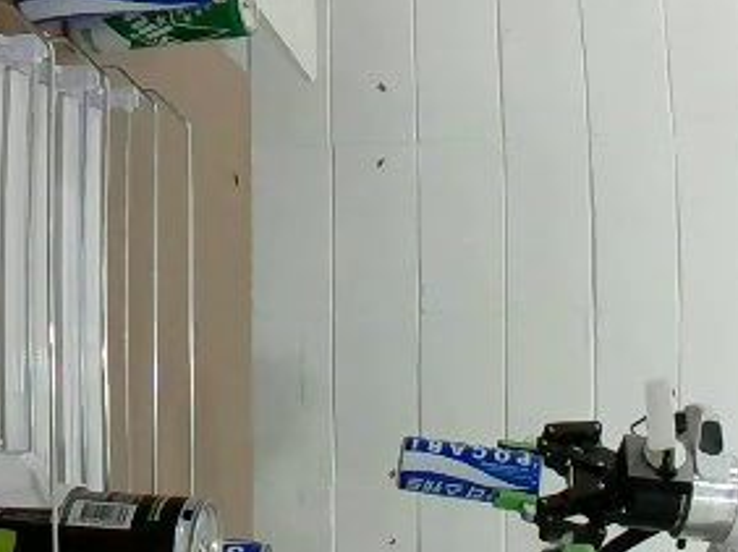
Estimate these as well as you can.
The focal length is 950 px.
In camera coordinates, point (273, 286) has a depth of 7.2 ft.
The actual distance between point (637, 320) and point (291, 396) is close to 2.7 ft.
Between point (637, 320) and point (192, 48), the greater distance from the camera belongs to point (637, 320).
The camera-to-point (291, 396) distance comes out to 7.1 ft.
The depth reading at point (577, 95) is 7.0 ft.
